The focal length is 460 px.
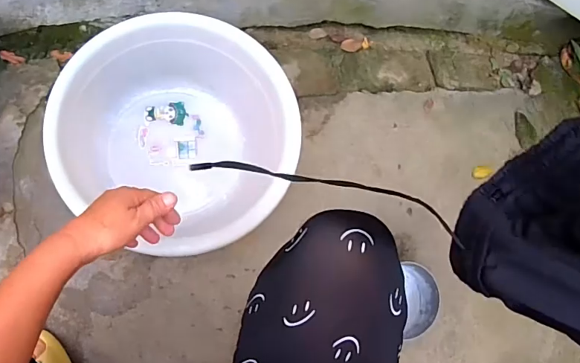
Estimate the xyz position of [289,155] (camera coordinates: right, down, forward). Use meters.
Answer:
(-0.001, -0.040, 0.716)

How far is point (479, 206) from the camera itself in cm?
39.7

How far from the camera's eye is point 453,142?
984 millimetres

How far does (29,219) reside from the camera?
2.443 feet

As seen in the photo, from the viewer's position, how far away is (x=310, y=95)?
0.932 metres

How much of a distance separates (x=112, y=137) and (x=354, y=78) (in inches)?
20.31

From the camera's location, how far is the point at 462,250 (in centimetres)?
39.2

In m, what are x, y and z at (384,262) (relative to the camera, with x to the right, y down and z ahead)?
(0.084, 0.069, 0.393)

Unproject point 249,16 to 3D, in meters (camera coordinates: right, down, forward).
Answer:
(-0.073, -0.339, 0.905)

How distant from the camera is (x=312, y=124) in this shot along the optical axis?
35.95 inches

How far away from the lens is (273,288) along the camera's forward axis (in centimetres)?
41.8

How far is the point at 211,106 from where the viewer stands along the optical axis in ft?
2.805

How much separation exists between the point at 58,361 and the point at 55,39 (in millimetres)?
635

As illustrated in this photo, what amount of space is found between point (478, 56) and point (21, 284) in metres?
1.126

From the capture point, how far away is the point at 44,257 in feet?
1.169
